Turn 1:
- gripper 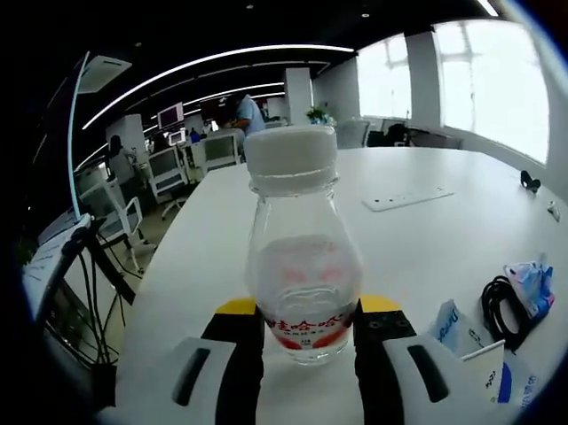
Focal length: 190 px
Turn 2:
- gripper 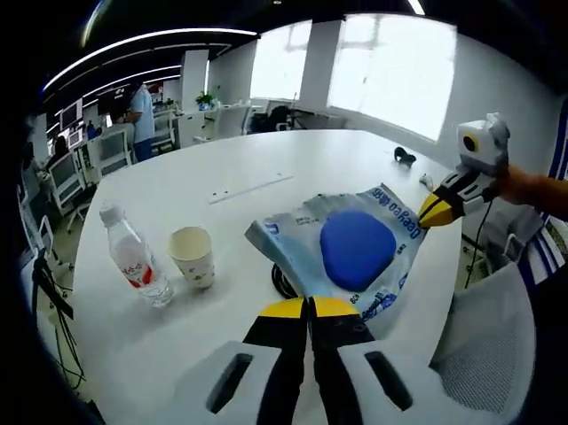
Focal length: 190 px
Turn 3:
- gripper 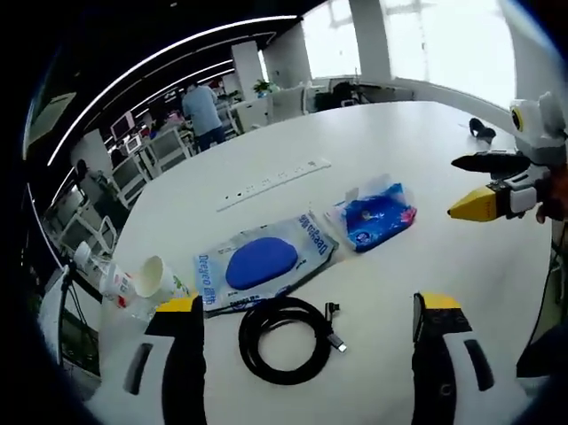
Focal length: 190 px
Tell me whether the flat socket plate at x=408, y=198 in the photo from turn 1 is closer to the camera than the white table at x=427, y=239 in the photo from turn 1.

No

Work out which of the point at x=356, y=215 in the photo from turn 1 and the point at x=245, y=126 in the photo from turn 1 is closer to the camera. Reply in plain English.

The point at x=356, y=215 in the photo from turn 1 sits closer.

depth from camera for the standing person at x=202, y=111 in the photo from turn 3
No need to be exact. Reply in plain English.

Its depth is about 181 cm.

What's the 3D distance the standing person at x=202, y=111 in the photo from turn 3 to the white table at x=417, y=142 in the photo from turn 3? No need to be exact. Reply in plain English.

They're about 234 cm apart.

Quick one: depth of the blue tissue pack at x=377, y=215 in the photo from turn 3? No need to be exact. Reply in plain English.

About 29 cm from the camera.

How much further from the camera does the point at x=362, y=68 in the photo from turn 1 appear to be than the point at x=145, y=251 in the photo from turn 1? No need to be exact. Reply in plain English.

The point at x=362, y=68 in the photo from turn 1 is 161 cm farther back.

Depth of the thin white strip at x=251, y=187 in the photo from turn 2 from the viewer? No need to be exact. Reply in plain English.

53 cm from the camera.

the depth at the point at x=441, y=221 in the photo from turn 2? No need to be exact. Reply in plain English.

Around 19 cm.

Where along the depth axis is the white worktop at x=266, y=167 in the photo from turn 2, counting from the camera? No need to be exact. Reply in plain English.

Somewhere near 65 cm.

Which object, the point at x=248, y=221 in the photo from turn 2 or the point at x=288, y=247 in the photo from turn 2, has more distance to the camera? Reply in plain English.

Looks like the point at x=248, y=221 in the photo from turn 2.

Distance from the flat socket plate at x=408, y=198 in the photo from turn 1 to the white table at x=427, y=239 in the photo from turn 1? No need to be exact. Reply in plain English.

Somewhere around 15 cm.

